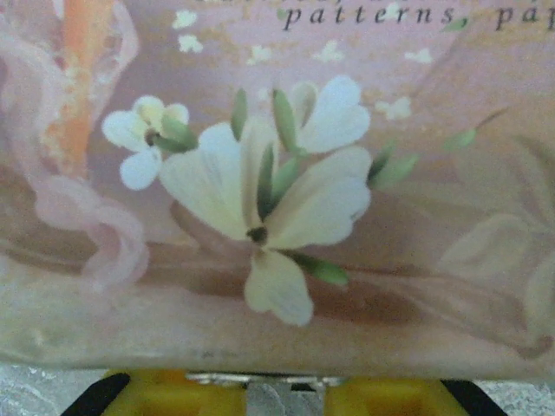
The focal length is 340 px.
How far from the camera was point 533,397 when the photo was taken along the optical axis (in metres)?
0.115

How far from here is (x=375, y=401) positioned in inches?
2.34

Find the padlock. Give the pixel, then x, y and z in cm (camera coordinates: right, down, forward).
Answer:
(279, 403), at (0.0, 6.7, 11.6)

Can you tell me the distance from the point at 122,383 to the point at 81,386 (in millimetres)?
78

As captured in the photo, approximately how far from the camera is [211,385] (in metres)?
0.061

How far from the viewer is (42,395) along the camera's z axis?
11.9 cm

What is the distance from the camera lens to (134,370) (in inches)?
2.56

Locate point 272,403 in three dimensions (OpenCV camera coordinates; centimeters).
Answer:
(-0.2, 6.7, 11.6)

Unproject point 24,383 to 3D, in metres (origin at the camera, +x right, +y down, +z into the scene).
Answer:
(-0.091, 0.063, 0.120)

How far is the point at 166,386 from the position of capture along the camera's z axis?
0.061 metres

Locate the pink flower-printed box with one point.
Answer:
[277, 173]

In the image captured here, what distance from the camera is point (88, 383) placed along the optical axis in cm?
11.9

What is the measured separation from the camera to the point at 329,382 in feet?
0.197
